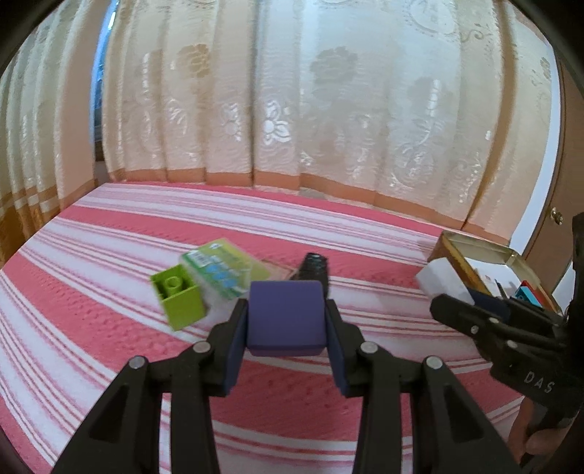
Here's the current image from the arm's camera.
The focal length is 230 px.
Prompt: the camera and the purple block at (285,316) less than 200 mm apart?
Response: yes

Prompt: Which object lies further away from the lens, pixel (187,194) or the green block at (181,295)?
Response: pixel (187,194)

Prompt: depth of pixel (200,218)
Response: roughly 312 mm

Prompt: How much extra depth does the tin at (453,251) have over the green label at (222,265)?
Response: roughly 70 mm

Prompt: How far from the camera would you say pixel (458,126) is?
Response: roughly 308 mm

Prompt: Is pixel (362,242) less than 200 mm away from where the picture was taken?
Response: no

